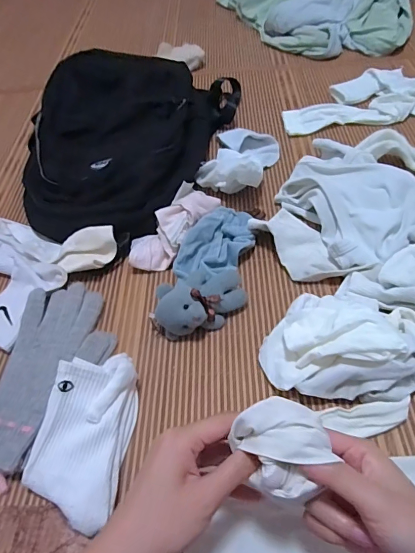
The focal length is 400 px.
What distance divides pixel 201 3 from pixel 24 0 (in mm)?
536

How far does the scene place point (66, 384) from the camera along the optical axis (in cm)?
38.4

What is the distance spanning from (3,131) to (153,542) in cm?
80.8

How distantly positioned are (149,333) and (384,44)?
80.5 centimetres

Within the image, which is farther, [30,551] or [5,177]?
[5,177]

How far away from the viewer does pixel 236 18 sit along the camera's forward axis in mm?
1046

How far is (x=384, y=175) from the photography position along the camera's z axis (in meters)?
0.538

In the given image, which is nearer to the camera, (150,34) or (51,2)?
(150,34)

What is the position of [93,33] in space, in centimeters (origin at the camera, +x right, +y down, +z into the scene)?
(-30.1, -64.4, 105.8)

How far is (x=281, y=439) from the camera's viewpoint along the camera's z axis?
0.861 ft

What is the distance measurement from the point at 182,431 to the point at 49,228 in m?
0.409

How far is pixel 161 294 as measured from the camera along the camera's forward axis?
1.475ft

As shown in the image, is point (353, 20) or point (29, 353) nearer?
point (29, 353)

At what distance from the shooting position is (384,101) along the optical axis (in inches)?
28.36

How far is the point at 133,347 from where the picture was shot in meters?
0.469

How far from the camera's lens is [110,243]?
1.762 ft

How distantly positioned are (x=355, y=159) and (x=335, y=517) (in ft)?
1.542

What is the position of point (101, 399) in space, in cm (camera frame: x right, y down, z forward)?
(-10.3, 12.0, 39.0)

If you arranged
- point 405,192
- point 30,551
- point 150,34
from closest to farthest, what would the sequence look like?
point 30,551 < point 405,192 < point 150,34

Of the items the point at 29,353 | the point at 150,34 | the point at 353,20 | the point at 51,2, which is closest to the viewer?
the point at 29,353

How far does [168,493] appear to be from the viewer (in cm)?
26.0

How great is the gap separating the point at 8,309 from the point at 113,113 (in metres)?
0.390

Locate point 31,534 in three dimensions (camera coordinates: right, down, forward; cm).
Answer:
(-15.5, 22.6, 35.0)
